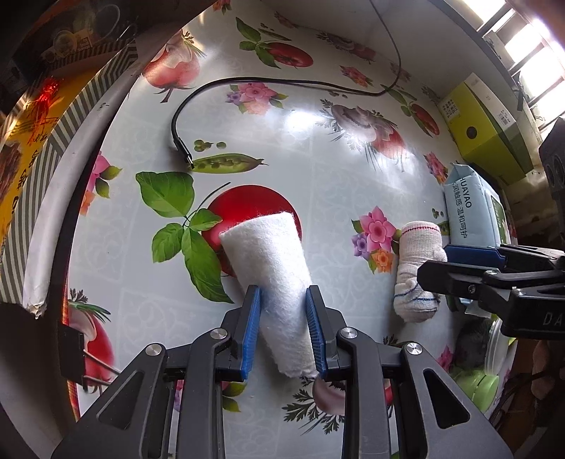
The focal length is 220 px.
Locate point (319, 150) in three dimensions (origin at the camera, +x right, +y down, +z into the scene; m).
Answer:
(0.034, -0.077, 0.179)

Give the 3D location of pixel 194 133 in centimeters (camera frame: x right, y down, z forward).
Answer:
(-7.0, -8.4, 15.3)

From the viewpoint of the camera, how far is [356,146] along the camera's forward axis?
19.3cm

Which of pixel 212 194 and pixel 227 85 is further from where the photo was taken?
pixel 227 85

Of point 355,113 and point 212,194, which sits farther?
point 355,113

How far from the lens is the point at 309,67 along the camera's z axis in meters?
0.22

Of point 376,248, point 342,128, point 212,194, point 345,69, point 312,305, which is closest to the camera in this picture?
point 312,305

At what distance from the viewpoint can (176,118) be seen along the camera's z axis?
0.485 feet

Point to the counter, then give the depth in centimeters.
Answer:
(318, 148), 18.0 centimeters

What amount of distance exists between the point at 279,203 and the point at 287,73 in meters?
0.17

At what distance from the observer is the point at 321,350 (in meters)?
0.07

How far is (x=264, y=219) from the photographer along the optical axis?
126 mm

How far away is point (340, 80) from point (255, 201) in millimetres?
220

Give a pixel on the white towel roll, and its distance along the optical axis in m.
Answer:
(272,279), 0.118 m

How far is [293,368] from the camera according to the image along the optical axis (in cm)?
11.1

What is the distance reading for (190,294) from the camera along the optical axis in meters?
0.13

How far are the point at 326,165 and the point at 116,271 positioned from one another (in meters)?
0.18

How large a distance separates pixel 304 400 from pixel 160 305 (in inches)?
4.78

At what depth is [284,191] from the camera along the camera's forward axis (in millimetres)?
160
